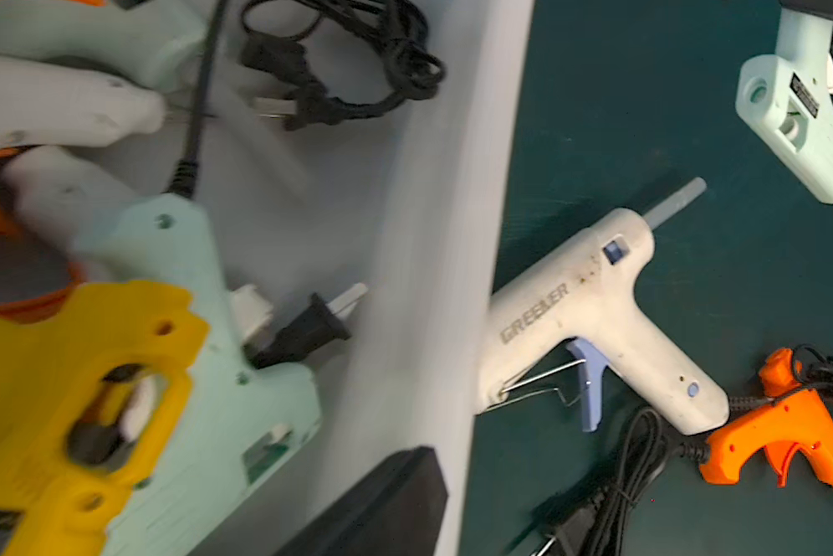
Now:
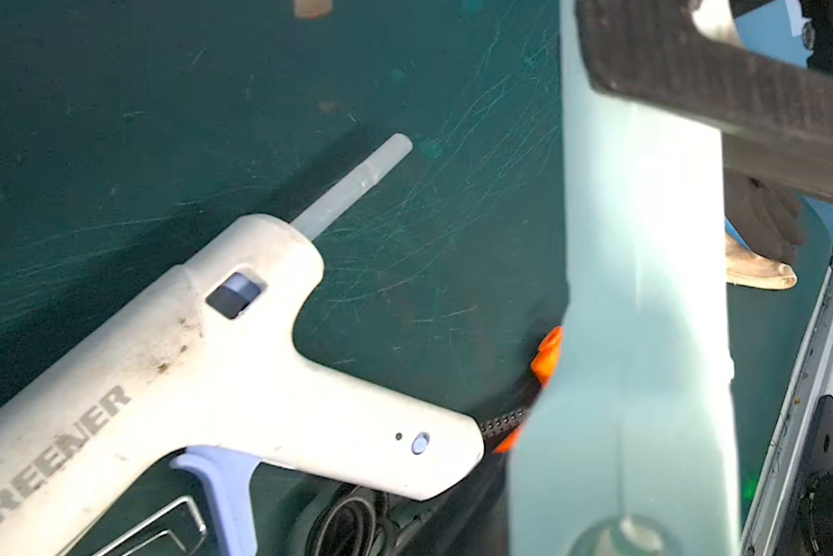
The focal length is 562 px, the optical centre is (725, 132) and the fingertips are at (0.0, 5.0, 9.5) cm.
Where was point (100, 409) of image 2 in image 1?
[557, 292]
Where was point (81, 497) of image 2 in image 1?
[542, 339]
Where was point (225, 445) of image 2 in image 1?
[594, 343]
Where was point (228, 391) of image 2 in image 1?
[605, 307]
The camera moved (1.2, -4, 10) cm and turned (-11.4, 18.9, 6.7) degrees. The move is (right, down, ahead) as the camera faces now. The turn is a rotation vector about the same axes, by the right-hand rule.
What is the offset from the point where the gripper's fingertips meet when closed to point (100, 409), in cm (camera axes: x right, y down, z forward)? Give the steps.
Match in image 1: (557, 292)
Lens distortion: small
With the camera's turn undone = (557, 292) rotated by (11.4, -18.9, -6.7) degrees = (354, 224)
Parallax in x = 354 − 100 = 254 px
Pixels from centre = 354 − 725 = -371 px
Depth = (focal length × move right − pixels from centre × move ahead) ÷ parallax = (562 × 1.2 − (-371) × 10) ÷ 254 = (674.4 − (-3710)) ÷ 254 = 4384.4 ÷ 254 = 17.3 cm
Right of the camera ≈ -19.3 cm
Down from the camera ≈ 7.9 cm
From the fingertips = (right, down, depth) − fingertips = (-19.3, 7.9, 17.3) − (0.0, 5.0, 9.5) = (-19.3, 2.9, 7.8) cm
Between the fingers? no
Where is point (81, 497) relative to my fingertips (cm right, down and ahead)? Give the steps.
Match in image 1: (542, 339)
Lens distortion: small
With the camera's turn undone = (542, 339) rotated by (11.4, -18.9, -6.7) degrees = (347, 276)
Parallax in x = 347 − 81 = 266 px
Pixels from centre = 347 − 725 = -378 px
Depth = (focal length × move right − pixels from centre × move ahead) ÷ parallax = (562 × 1.2 − (-378) × 10) ÷ 266 = (674.4 − (-3780)) ÷ 266 = 4454.4 ÷ 266 = 16.7 cm
Right of the camera ≈ -19.3 cm
Down from the camera ≈ 10.1 cm
From the fingertips = (right, down, depth) − fingertips = (-19.3, 10.1, 16.7) − (0.0, 5.0, 9.5) = (-19.3, 5.1, 7.2) cm
Between the fingers? no
